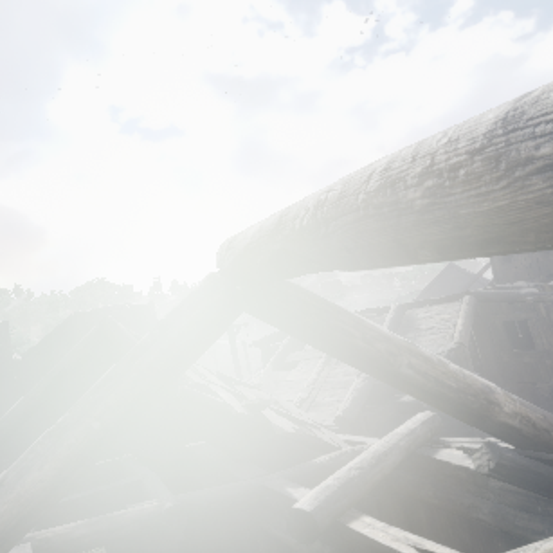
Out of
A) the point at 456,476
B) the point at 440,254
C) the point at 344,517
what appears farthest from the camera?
the point at 456,476

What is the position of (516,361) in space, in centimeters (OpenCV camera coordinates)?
(731, 262, 2000)

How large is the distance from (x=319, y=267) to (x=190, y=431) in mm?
11222

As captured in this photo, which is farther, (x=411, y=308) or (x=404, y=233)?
(x=411, y=308)

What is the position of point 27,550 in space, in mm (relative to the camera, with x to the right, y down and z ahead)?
(-3390, 3724, 7529)

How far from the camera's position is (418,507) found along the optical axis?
10399 millimetres

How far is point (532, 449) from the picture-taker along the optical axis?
578 centimetres

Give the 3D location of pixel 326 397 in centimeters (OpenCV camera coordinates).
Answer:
(144, 382, 1914)

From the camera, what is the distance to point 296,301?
4.86 m

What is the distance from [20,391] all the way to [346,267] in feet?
210

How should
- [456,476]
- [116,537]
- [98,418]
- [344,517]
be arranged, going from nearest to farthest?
[98,418] → [344,517] → [116,537] → [456,476]

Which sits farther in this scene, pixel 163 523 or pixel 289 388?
pixel 289 388

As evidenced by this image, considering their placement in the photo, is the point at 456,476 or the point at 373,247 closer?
the point at 373,247

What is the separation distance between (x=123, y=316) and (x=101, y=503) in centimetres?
3797

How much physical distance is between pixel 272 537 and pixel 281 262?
24.3 ft

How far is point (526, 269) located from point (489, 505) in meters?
22.7

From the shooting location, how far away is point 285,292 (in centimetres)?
484

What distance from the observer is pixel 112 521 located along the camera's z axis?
8511 mm

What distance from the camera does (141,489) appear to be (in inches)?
415

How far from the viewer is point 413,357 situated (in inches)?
207

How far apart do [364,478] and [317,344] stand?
396cm

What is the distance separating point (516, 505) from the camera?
27.5 ft

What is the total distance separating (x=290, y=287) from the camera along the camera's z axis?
4.91m
